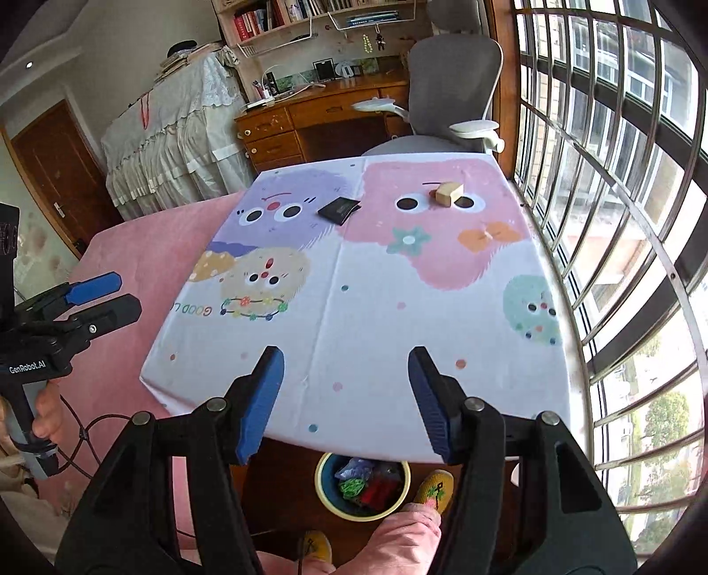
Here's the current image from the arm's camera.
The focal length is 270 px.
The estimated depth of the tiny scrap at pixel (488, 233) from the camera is 43.2 cm.
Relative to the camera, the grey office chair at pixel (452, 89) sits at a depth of 85.9 cm.
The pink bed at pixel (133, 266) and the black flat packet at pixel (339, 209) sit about 102.0 cm from each other.
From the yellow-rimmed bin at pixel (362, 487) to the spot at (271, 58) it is 229.4 cm.
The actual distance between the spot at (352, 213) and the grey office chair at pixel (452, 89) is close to 84.0 cm.
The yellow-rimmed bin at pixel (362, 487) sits 61.3 cm from the camera.
